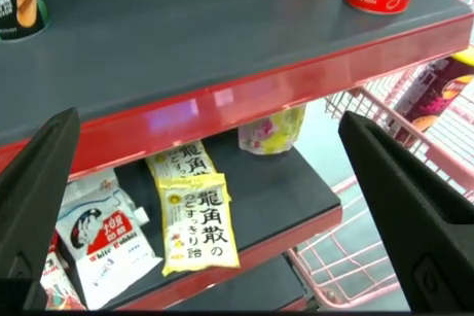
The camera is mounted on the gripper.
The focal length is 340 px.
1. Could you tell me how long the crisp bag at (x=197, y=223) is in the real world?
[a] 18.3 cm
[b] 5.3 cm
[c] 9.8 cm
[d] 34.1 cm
[a] 18.3 cm
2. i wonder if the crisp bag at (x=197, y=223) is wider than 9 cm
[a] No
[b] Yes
[b] Yes
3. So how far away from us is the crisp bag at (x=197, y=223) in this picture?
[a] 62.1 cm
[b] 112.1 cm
[a] 62.1 cm
